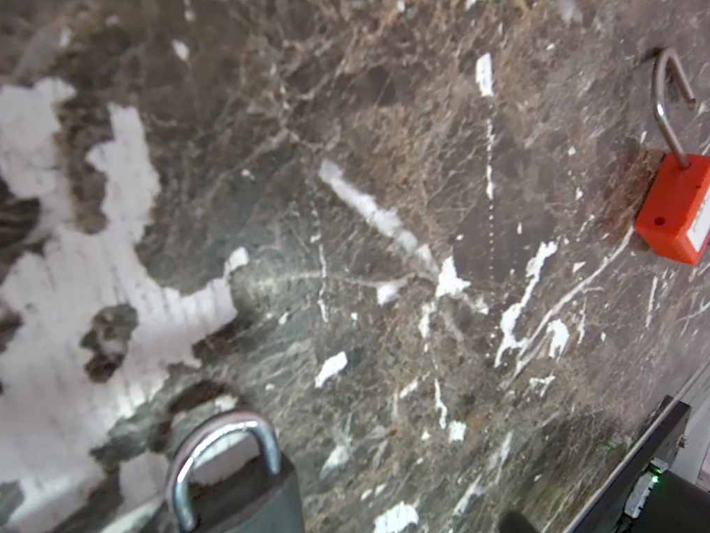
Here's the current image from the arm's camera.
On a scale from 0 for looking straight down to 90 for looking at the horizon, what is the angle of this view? 45 degrees.
